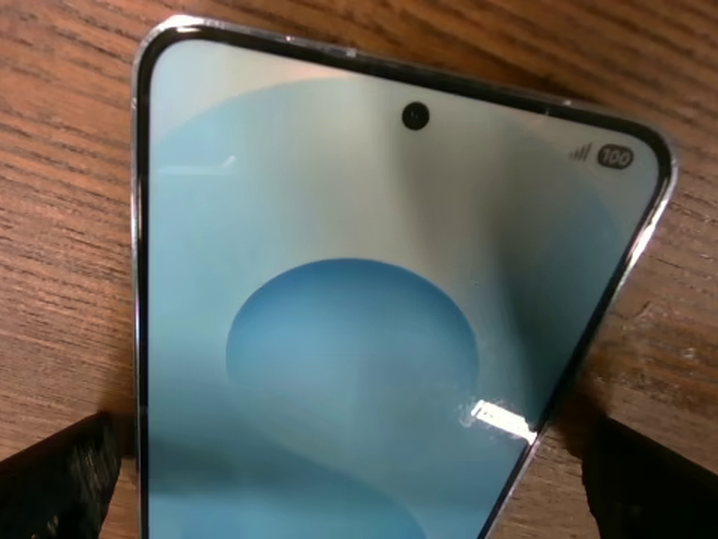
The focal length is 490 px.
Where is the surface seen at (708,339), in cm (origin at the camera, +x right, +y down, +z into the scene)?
(6.3, 1.2, 8.6)

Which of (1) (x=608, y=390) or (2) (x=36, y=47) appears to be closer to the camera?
(2) (x=36, y=47)

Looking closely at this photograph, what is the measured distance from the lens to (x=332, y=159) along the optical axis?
0.226 ft

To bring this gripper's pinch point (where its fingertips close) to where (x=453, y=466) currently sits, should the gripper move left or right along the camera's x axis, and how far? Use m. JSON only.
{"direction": "right", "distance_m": 0.020}

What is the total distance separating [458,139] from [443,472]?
0.065 m

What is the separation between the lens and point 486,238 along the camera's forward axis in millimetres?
74

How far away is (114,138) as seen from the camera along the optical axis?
0.071 meters

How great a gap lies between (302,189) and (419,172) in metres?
0.017

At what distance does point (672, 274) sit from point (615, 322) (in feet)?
0.039

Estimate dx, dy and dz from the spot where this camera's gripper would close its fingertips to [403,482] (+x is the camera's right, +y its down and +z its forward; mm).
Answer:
(10, 9, 2)

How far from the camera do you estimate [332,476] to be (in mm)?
96

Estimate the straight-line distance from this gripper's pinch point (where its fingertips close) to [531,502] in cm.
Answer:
4.4

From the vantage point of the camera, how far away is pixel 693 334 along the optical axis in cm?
8.6

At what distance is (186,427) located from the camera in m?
0.091

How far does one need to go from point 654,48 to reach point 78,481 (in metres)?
0.110

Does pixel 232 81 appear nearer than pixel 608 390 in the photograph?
Yes

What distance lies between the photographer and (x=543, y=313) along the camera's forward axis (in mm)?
81

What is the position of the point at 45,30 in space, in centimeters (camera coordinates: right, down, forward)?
(-4.2, -3.2, 6.4)

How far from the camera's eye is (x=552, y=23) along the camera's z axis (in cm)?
6.4

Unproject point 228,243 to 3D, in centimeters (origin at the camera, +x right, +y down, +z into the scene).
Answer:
(-2.0, -0.4, 7.4)

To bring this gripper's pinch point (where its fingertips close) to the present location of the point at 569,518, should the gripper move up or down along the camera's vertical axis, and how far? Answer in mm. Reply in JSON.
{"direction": "down", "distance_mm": 22}

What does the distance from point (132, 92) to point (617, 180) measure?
7.1 centimetres

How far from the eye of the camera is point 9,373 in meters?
0.091

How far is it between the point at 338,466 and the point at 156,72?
0.075 meters

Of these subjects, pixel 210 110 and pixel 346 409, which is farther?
pixel 346 409
